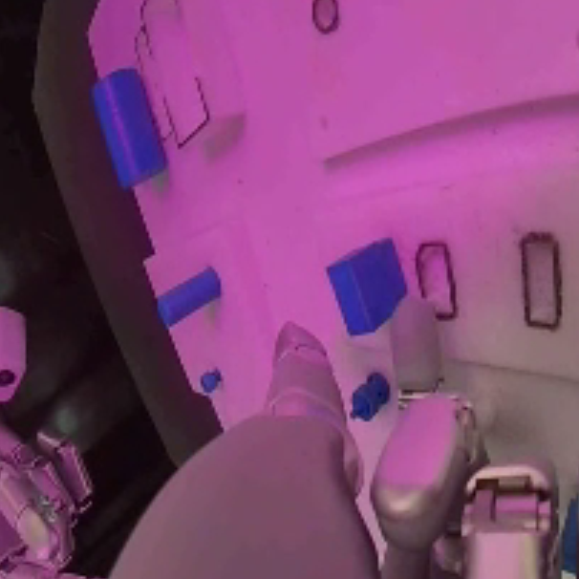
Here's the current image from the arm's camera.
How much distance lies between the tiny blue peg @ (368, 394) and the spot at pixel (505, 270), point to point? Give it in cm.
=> About 8.3 centimetres.
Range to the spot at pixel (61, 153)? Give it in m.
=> About 0.433 metres.
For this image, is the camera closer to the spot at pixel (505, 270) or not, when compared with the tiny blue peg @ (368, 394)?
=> Yep.
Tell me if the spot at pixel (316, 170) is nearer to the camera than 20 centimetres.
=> Yep.
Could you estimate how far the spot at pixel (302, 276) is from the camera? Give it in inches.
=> About 7.5 inches.
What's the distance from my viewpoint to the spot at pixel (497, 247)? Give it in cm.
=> About 10.8 centimetres.
